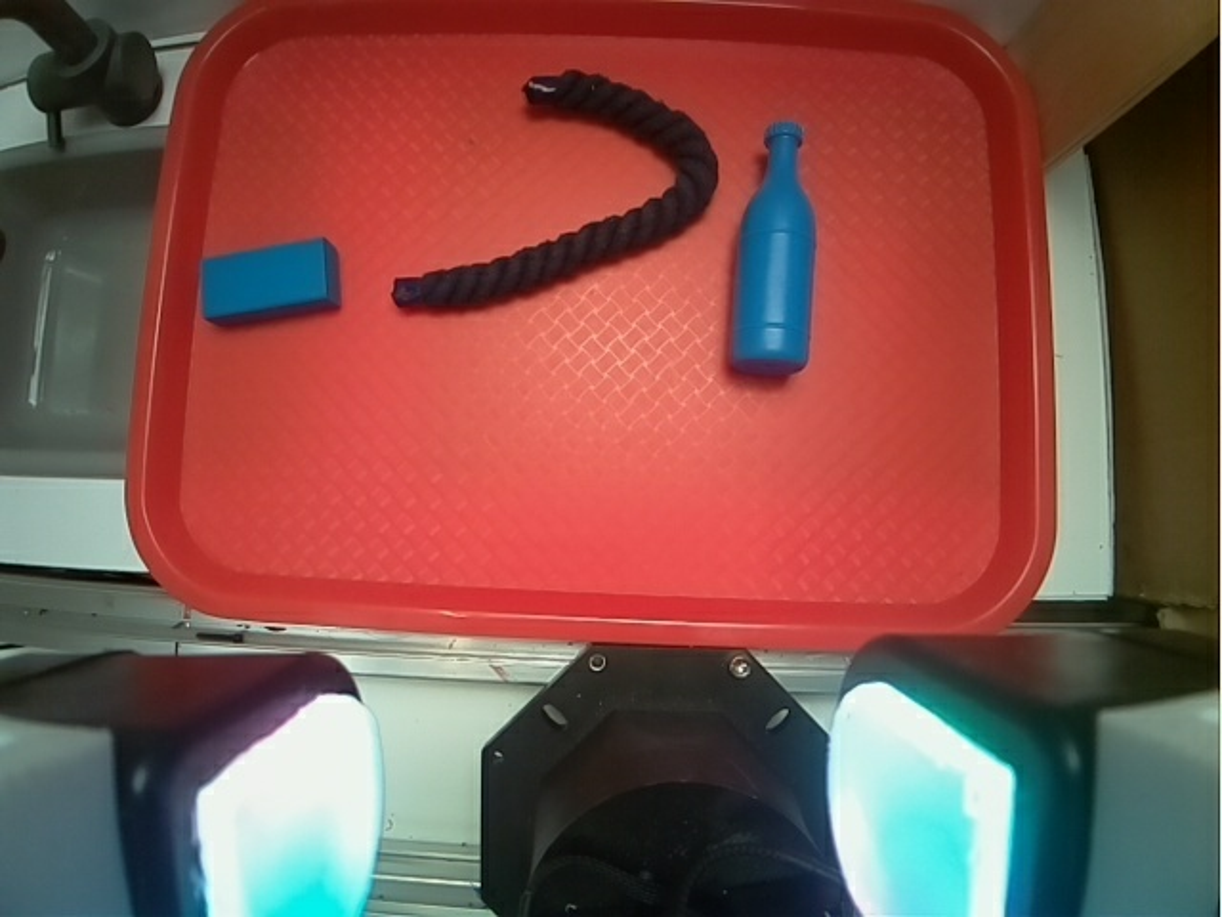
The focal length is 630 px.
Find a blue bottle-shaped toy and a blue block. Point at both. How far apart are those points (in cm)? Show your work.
Blue bottle-shaped toy: pixel (770, 253), depth ~ 26.5 cm
Blue block: pixel (273, 279), depth ~ 27.9 cm
Gap in the image plane ~ 21.9 cm
Depth gap = 27.9 - 26.5 = 1.4 cm
Straight-line distance = sqrt(gap in the image plane**2 + depth gap**2) = sqrt(21.9**2 + 1.4**2) = 21.9 cm
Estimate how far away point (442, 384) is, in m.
0.288
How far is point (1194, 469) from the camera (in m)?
0.241
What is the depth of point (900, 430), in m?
0.281
